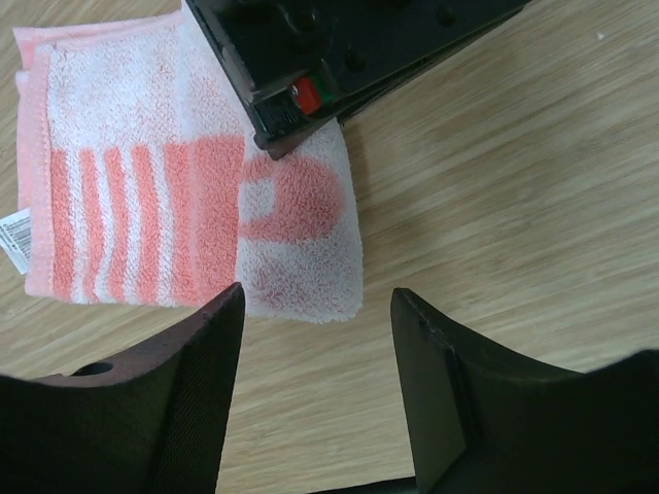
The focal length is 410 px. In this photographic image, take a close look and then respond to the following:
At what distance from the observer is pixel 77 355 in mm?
262

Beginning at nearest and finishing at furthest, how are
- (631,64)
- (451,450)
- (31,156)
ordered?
(451,450) → (631,64) → (31,156)

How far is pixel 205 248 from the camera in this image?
7.16 inches

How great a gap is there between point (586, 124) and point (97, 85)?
21.0 centimetres

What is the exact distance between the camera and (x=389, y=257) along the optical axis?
17.7cm

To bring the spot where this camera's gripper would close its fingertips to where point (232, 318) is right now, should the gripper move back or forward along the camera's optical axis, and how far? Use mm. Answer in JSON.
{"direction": "back", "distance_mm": 19}

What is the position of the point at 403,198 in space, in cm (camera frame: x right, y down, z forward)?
(3.0, -2.1, 16.9)

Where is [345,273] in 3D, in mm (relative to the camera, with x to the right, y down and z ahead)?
(6, 9, 158)

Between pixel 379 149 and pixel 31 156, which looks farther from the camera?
pixel 31 156

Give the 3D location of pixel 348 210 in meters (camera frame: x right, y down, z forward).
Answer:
(0.007, -0.015, 0.155)

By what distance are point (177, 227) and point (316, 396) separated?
10.8cm

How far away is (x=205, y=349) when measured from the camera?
10.0cm

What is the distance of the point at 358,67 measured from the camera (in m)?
0.065

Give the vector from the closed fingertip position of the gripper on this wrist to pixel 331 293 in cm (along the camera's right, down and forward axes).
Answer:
(0.4, -0.1, 0.8)

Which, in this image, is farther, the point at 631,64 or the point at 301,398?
the point at 301,398

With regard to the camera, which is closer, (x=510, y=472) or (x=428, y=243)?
(x=510, y=472)

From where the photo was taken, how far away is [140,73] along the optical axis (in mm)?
181

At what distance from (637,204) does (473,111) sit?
6.7cm

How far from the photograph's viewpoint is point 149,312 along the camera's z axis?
0.231 metres

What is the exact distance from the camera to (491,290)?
0.541ft

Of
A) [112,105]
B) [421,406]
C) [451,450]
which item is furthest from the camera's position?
[112,105]

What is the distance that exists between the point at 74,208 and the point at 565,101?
0.737 feet

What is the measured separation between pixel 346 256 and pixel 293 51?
0.103m

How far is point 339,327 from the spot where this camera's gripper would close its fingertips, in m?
0.048

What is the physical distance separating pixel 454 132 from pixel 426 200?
0.093 feet

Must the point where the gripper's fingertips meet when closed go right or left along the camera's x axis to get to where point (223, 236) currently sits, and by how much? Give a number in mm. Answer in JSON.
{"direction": "left", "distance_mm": 43}

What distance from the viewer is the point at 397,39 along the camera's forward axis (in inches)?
2.65
